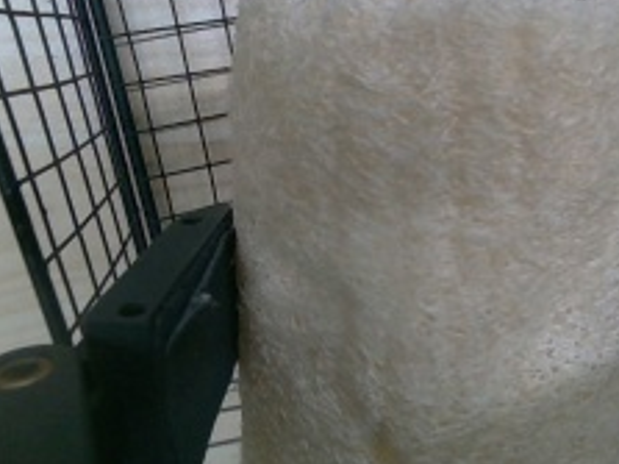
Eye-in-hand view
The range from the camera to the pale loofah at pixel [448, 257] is 69 mm.
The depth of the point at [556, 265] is 69 mm.
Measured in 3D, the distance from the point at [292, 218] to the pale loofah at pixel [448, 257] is 20 mm.
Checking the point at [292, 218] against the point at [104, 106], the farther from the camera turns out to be the point at [104, 106].
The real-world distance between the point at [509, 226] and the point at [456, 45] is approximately 21 mm.
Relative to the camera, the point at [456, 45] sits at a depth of 64 mm.
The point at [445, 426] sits 72 mm from the camera.
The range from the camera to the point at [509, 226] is 68 mm.
